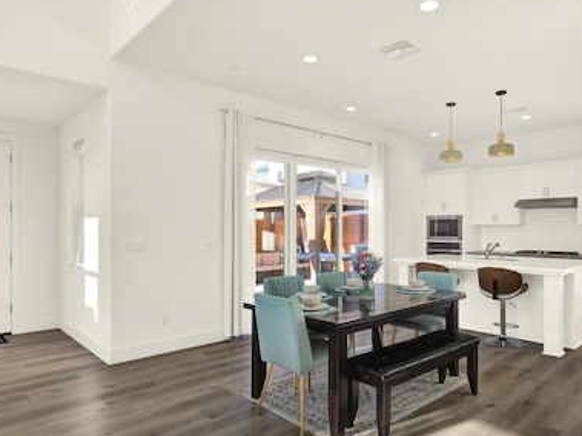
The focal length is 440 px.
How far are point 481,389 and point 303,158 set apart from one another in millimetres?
3891

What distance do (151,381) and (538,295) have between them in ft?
13.2

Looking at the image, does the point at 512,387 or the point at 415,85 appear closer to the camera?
the point at 512,387

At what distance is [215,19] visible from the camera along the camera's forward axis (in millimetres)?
3657

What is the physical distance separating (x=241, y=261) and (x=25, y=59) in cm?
283

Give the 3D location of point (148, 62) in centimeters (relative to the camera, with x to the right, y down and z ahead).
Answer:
(-139, -155, 468)

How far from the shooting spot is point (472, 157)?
787 centimetres

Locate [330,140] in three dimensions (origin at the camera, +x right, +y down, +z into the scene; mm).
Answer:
(629, -1143, 6555)

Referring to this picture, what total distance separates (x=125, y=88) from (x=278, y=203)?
229 centimetres

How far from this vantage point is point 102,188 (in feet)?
15.9

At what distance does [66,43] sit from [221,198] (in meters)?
2.09

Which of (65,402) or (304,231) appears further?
(304,231)

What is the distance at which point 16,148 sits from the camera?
20.2 ft

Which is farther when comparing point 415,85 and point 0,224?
point 0,224

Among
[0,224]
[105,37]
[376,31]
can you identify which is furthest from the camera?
[0,224]

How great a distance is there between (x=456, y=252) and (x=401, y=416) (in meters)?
4.97

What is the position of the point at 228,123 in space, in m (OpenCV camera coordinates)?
(-0.71, -1.11, 5.41)

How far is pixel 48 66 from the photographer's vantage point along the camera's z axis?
4.42m

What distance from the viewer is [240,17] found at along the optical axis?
141 inches

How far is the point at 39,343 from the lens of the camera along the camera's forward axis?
553cm

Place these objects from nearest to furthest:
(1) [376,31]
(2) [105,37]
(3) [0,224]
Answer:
(1) [376,31]
(2) [105,37]
(3) [0,224]

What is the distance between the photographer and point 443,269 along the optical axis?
485 cm

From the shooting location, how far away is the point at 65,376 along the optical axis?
4.25 m
